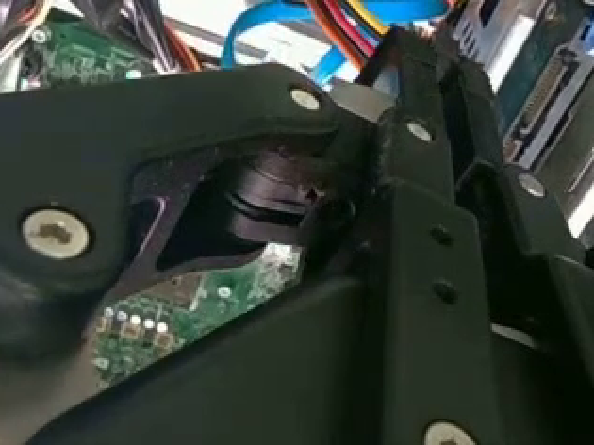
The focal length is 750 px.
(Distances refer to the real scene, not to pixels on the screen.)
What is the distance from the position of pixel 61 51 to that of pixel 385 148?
0.844 feet

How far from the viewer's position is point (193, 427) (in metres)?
0.07

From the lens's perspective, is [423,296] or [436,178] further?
[436,178]

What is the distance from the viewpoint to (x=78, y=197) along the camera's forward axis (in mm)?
77

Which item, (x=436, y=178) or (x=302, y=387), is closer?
(x=302, y=387)

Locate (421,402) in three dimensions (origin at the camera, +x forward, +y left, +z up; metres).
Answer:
(0.067, -0.011, -0.016)

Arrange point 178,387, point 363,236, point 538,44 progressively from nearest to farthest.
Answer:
point 178,387, point 363,236, point 538,44

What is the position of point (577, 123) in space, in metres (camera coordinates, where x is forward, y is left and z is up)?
(0.179, -0.070, 0.024)

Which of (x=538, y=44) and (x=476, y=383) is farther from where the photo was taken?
(x=538, y=44)

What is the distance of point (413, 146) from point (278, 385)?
0.05 metres

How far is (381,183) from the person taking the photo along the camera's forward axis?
0.10 meters

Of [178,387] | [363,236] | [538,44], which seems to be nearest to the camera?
[178,387]

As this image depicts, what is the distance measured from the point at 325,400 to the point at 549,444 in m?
0.03

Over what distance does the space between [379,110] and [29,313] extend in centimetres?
7.6

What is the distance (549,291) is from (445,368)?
0.102ft

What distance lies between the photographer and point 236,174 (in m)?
0.11

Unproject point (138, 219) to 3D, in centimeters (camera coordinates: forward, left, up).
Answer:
(9.7, 2.0, 0.1)

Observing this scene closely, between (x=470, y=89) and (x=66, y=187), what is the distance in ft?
0.31

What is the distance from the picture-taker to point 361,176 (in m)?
0.12

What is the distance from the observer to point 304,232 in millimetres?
114

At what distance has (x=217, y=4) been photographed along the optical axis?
0.33 m

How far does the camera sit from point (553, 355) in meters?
0.09

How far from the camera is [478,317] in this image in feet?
0.26
